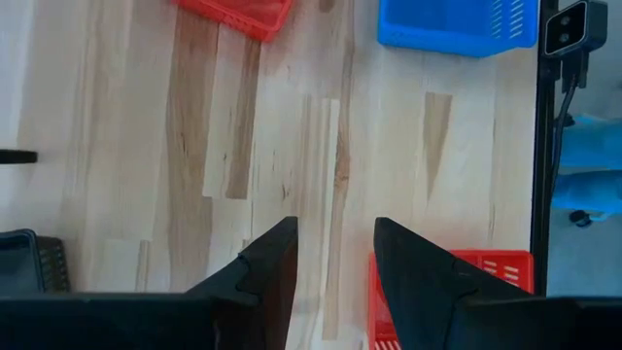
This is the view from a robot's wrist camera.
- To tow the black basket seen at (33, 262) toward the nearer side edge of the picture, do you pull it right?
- no
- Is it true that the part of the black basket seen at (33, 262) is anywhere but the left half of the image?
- no
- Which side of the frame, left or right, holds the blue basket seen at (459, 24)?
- right
